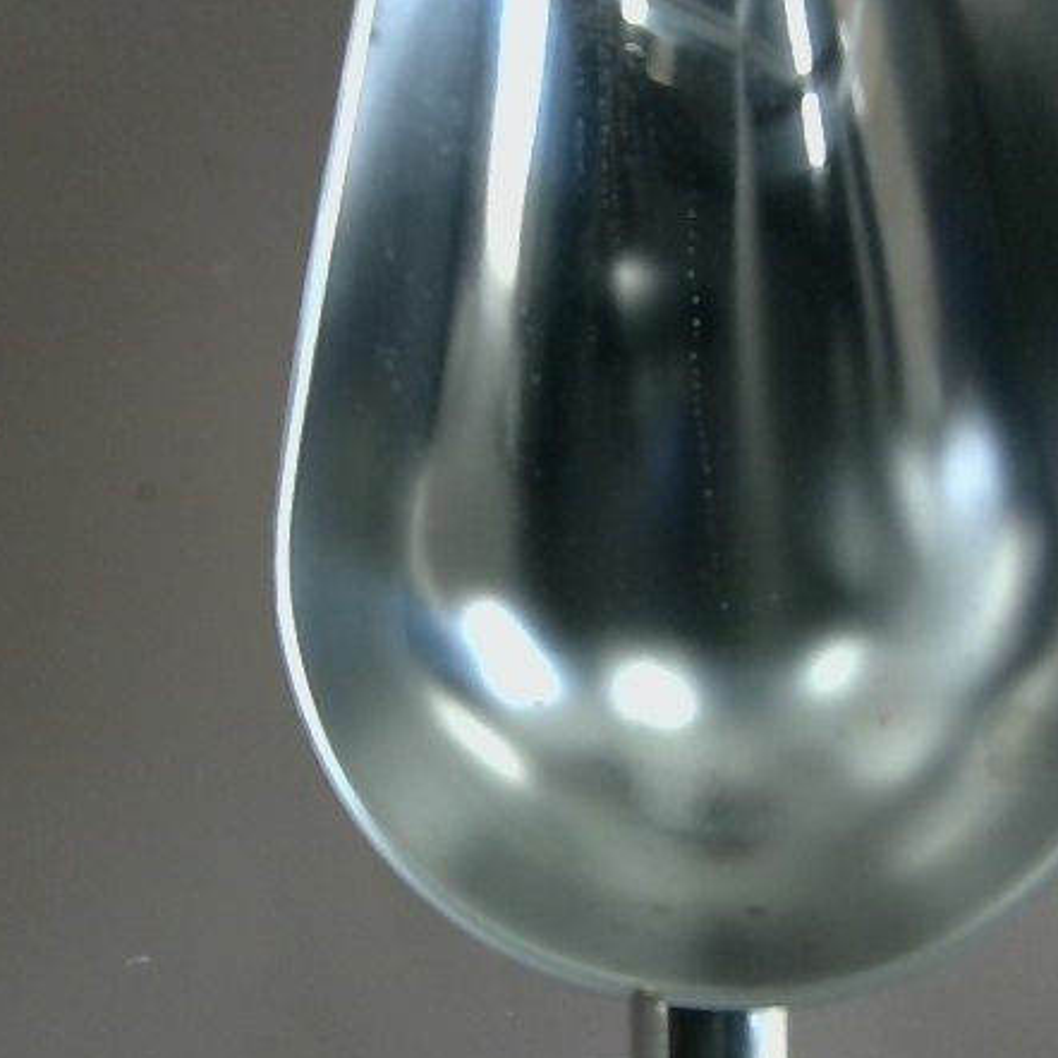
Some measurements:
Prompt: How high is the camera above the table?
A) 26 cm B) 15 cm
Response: A

